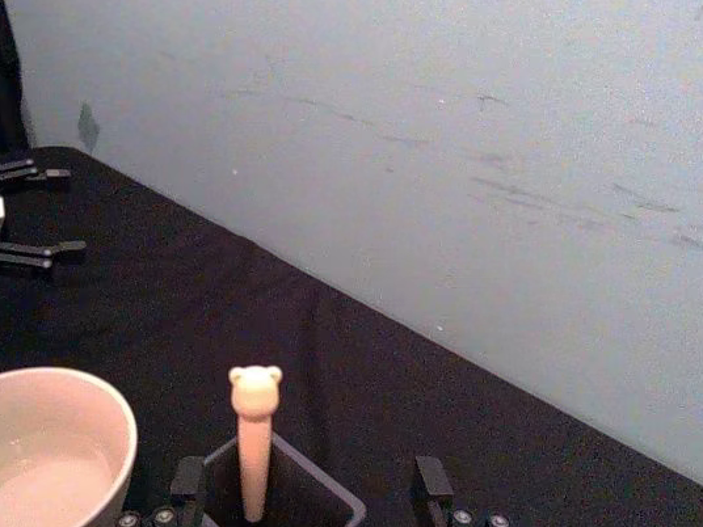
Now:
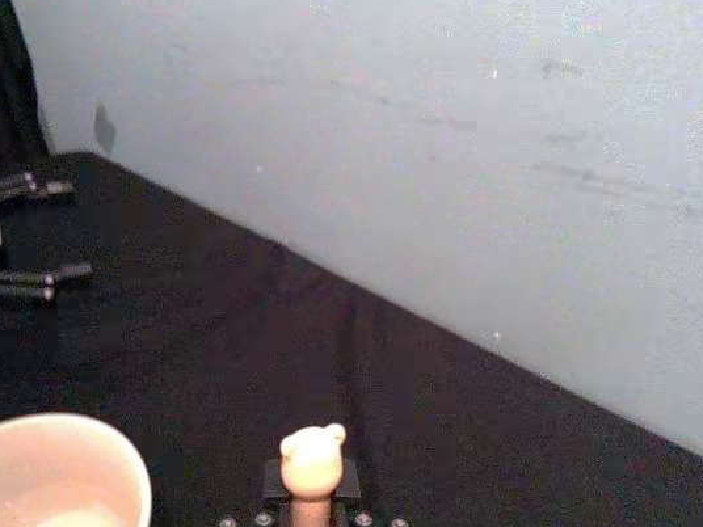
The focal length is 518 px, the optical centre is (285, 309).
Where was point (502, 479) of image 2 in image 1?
[436, 442]
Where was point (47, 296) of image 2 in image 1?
[46, 266]
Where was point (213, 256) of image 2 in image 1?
[190, 249]
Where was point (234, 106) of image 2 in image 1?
[216, 114]
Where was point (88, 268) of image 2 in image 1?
[83, 244]
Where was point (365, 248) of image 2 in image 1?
[328, 247]
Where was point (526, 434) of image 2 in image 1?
[459, 407]
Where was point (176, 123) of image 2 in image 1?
[160, 126]
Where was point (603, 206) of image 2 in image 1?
[526, 216]
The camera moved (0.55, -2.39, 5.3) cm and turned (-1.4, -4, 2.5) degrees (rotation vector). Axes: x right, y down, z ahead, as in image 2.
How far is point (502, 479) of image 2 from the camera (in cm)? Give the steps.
In image 1: (436, 442)
Lens distortion: small
Corrected for the turn = (436, 442) rotated by (1.4, 4, -2.5) degrees = (481, 424)
Parallax in y = 424 - 479 = -55 px
Pixels from centre = 424 - 309 = 115 px
Depth = (focal length * move down - pixels from centre * move ahead) / parallax = (518 * (-2.39) - 115 * 5.3) / (-55) = (-1238.02 - 609.5) / (-55) = -1847.52 / (-55) = 33.6 cm
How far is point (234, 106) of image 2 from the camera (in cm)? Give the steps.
In image 1: (216, 114)
Lens distortion: small
Corrected for the turn = (216, 114) rotated by (1.4, 4, -2.5) degrees = (243, 103)
Parallax in x = 243 - 234 = 9 px, too small to triangulate
Depth ~ 54.2 cm
